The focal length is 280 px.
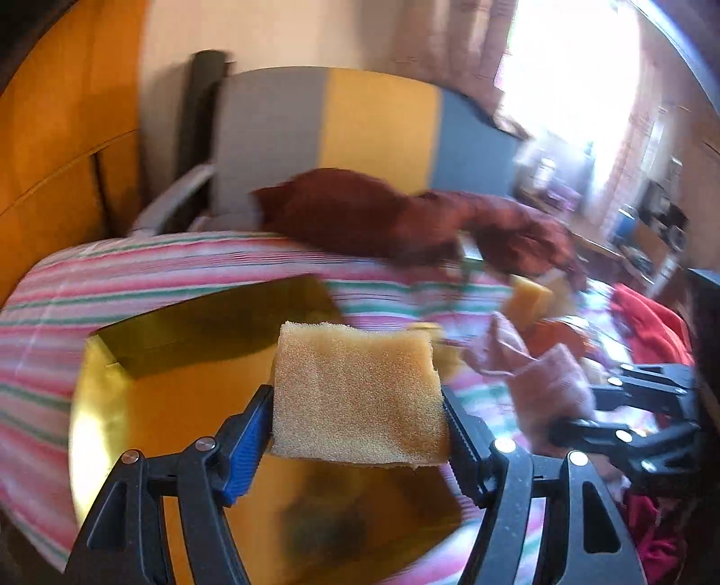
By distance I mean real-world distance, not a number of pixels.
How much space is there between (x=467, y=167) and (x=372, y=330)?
857mm

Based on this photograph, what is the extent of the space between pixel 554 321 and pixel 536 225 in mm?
258

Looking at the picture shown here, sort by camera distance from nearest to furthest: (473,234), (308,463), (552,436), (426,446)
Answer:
(426,446)
(552,436)
(308,463)
(473,234)

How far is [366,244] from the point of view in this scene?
0.380 m

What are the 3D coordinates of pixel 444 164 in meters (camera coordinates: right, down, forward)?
(0.318, -0.527, 0.831)

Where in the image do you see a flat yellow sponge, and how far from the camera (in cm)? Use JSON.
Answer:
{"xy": [354, 396], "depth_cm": 10.6}

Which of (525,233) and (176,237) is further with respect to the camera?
(525,233)

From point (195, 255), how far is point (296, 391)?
0.370 m

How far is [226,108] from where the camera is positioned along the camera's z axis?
0.662 m

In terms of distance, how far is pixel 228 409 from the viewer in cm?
22.4

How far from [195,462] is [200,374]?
211 millimetres

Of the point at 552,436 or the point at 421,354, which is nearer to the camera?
the point at 421,354

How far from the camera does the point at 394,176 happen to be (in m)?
0.848

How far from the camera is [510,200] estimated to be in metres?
0.450

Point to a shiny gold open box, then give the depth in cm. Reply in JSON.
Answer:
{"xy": [179, 406], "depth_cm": 21.5}

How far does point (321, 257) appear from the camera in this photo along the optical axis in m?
0.397

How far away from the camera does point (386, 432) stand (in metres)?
0.098

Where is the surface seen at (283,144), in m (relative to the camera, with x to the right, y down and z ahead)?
(-0.228, -0.550, 0.754)

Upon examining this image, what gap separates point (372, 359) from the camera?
0.116 m
